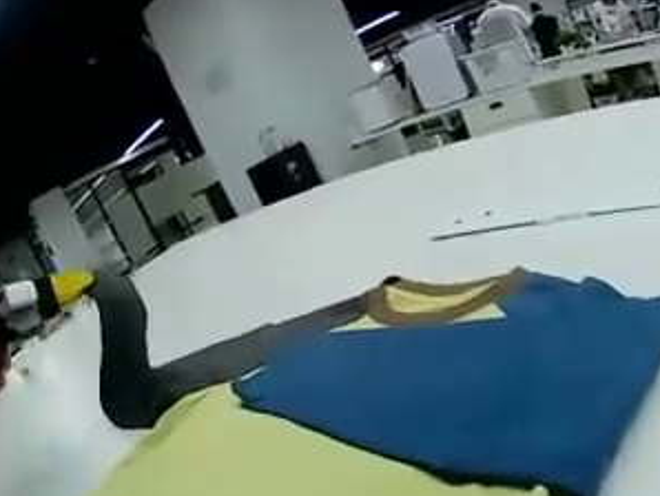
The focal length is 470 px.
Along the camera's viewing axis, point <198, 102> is 127.5 in out.
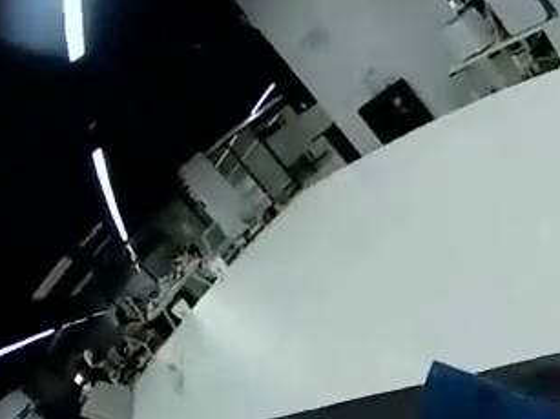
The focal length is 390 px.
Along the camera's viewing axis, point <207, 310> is 47.9 in out.
